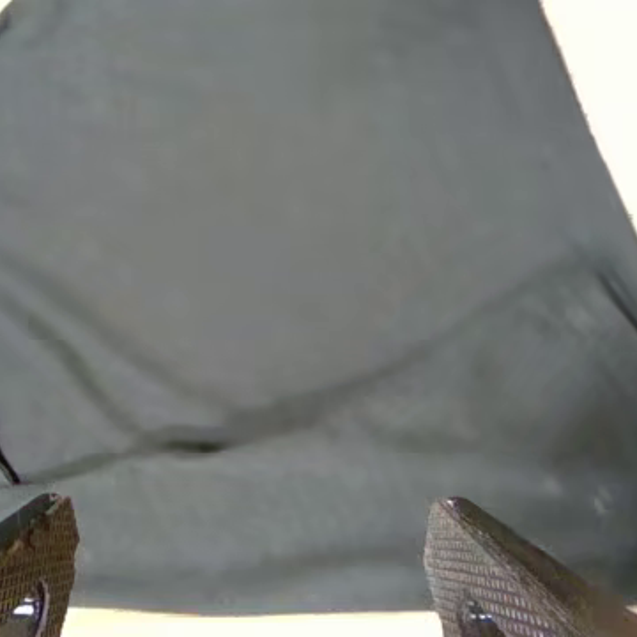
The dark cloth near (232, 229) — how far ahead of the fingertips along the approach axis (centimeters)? I'd say 19.4 centimeters.
